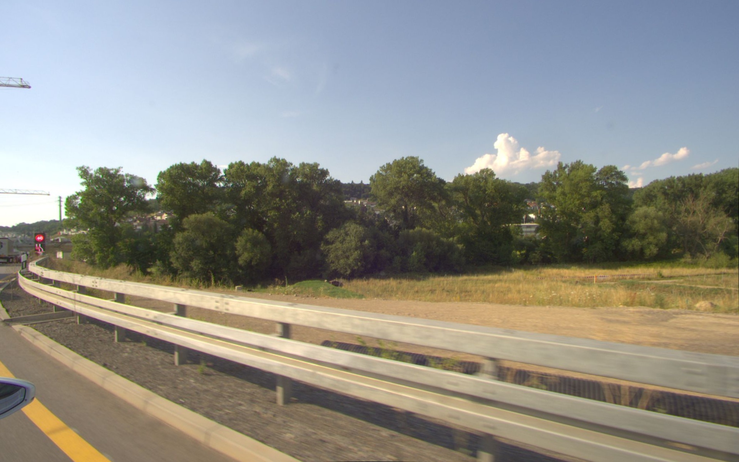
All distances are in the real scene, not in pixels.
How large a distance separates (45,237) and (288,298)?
235 ft

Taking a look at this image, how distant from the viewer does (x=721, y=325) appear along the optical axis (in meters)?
11.3

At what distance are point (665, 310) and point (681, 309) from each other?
119 cm

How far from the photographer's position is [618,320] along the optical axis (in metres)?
11.6

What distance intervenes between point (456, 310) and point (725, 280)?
82475mm

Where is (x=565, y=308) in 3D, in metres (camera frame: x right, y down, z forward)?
(7.27, 2.52, 14.01)

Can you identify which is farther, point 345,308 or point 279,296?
point 279,296

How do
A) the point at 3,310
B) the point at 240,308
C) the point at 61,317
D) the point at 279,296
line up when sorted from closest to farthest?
the point at 61,317 < the point at 3,310 < the point at 240,308 < the point at 279,296

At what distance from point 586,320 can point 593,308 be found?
286 centimetres

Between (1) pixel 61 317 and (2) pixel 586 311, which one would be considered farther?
(2) pixel 586 311

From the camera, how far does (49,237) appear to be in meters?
66.2

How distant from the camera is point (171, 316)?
11530mm

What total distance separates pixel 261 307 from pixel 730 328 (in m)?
14.5

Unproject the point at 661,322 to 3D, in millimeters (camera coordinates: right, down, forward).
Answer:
(9024, 2494, 11700)

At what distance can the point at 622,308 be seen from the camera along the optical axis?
13.9 m

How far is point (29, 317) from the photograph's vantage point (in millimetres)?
8044

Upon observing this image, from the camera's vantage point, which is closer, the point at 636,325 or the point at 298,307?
the point at 636,325

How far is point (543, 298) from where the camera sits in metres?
16.6

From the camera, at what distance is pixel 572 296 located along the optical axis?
16762 mm

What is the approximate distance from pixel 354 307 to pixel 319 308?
1.23 meters

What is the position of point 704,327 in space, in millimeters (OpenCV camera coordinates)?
(9855, 2513, 11124)

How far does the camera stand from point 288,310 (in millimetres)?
12770

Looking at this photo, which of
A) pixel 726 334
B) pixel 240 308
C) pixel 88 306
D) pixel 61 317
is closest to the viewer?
pixel 88 306
